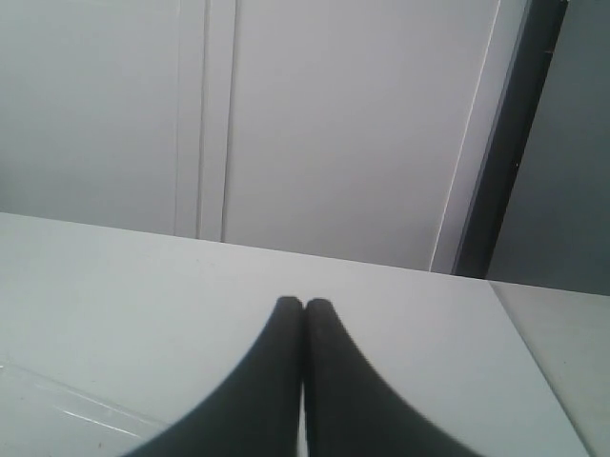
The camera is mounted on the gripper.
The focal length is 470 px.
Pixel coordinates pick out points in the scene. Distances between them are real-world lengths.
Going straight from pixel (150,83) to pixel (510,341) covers 0.84 metres.
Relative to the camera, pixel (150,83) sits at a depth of 1.01 metres.
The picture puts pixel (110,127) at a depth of 1.06 metres.
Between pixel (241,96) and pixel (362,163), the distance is 0.29 metres.
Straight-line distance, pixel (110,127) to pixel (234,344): 0.72 metres.
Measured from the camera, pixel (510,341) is 0.59 metres away.
